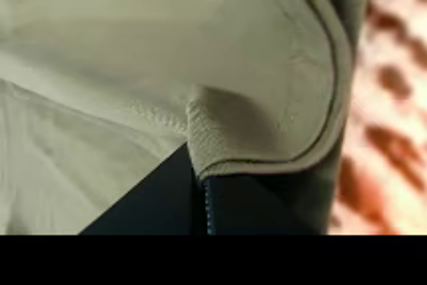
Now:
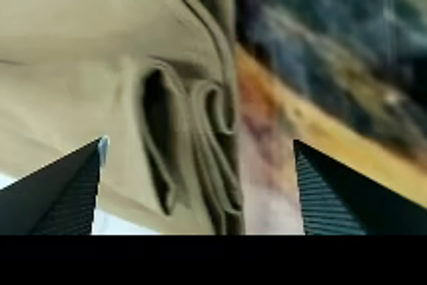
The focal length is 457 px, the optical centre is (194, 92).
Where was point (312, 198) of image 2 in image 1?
on the gripper
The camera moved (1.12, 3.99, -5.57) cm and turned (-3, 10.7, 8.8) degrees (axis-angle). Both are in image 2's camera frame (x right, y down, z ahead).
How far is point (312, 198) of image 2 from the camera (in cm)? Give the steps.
In image 1: it moves with the camera, so can't triangulate
Depth by eye ≈ 15.9 cm
